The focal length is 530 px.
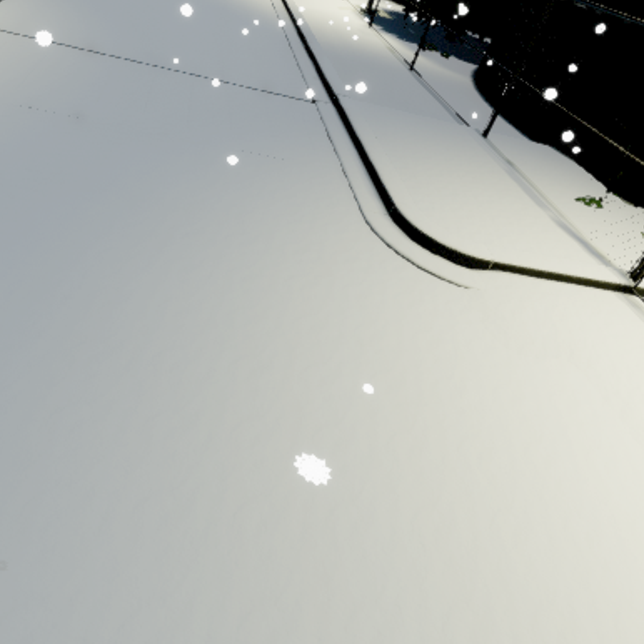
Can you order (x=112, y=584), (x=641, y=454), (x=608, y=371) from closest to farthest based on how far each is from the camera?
1. (x=112, y=584)
2. (x=641, y=454)
3. (x=608, y=371)

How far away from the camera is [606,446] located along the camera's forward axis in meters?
5.42

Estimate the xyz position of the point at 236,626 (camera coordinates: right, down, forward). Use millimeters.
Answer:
(-498, 1660, 3230)

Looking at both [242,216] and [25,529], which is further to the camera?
[242,216]

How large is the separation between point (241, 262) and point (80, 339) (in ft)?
6.42

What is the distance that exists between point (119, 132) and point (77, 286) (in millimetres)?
3390

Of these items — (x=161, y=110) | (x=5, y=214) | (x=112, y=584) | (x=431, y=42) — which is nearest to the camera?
(x=112, y=584)

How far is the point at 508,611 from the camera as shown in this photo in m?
3.88

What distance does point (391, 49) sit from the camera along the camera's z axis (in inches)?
645

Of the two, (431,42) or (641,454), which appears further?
(431,42)

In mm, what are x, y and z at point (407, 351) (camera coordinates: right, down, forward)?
(832, 248, 5506)

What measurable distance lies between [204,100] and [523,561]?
801 cm

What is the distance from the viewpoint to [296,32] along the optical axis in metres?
14.6

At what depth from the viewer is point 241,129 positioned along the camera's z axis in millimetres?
8349

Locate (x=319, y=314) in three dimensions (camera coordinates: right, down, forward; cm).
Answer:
(-4, -11, 546)

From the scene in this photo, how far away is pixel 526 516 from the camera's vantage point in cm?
450

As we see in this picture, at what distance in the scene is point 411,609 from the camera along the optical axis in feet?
12.0

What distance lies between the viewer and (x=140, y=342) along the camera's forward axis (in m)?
4.44

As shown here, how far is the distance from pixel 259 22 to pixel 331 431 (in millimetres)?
14151

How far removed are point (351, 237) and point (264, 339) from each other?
95.8 inches

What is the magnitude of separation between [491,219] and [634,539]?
456cm

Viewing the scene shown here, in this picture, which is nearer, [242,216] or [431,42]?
[242,216]

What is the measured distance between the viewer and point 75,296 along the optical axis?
15.0ft
